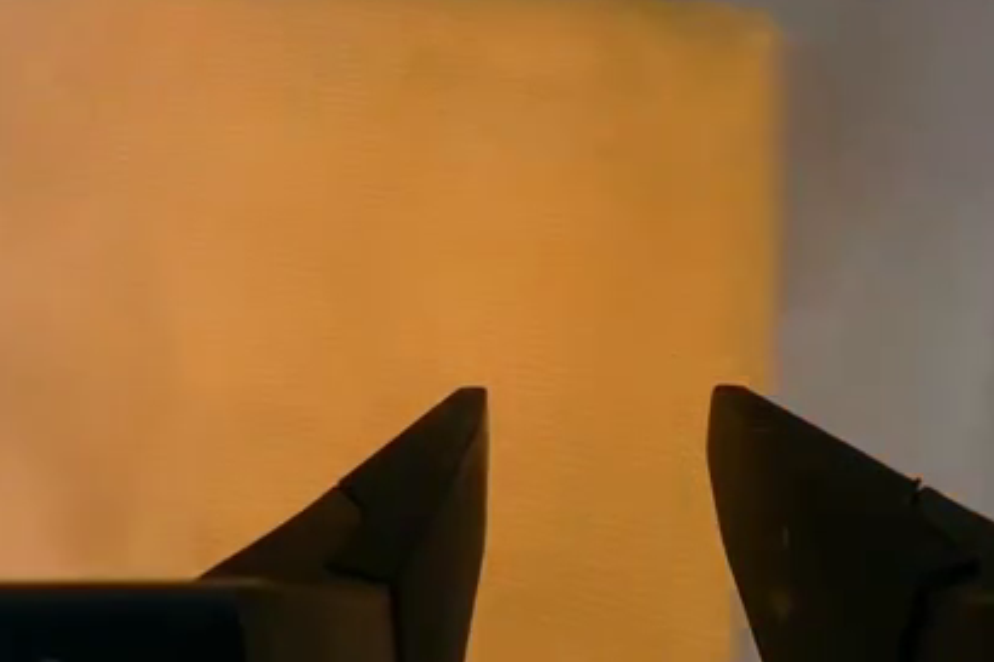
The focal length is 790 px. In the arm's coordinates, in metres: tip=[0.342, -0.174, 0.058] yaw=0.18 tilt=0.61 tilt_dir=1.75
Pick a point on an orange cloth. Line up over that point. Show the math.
Orange cloth: at (270, 202)
Spot straight below the gripper: (574, 457)
Gap right in the picture ≈ -0.067 m
Gap up in the picture ≈ 0.057 m
Picture right, in the arm's axes = (cos(yaw), sin(yaw)) = (cos(0.18), sin(0.18)) = (0.984, 0.179)
Picture up, in the arm's axes = (-sin(yaw), cos(yaw)) = (-0.179, 0.984)
Move = gap right × picture right + gap up × picture up = -0.067 × (0.984, 0.179) + 0.057 × (-0.179, 0.984) = (-0.076, 0.044) m
Target = tip + move = (0.342, -0.174) + (-0.076, 0.044) = (0.266, -0.130) m
Length of the move = √((-0.076)² + 0.044²) = 0.088 m
Lined up to begin with (within 0.02 m)? 0.088 ≥ 0.02, so no
